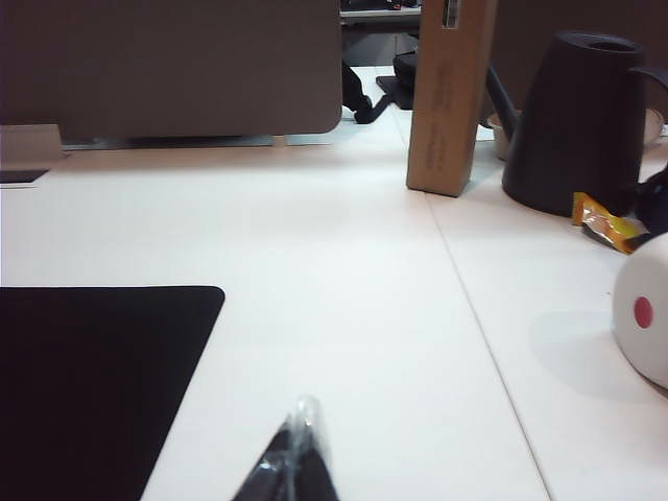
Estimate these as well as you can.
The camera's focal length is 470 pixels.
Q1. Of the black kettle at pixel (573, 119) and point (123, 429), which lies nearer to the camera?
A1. Point (123, 429).

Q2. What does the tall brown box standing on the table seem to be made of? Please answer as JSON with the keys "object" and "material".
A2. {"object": "tall brown box", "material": "cardboard"}

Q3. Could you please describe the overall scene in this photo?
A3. The photo shows a white tabletop with a black rectangular mat or panel at the left and a large dark panel across the back. Towards the right are a tall brown box, a black kettle-like vessel with a spout, a shiny yellow wrapper and a rounded white object with a red dot. The dark tip of what appears to be the gripper pokes in at the bottom.

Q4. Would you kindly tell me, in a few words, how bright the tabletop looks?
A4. Very bright, nearly overexposed.

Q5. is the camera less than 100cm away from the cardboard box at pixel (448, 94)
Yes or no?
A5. Yes.

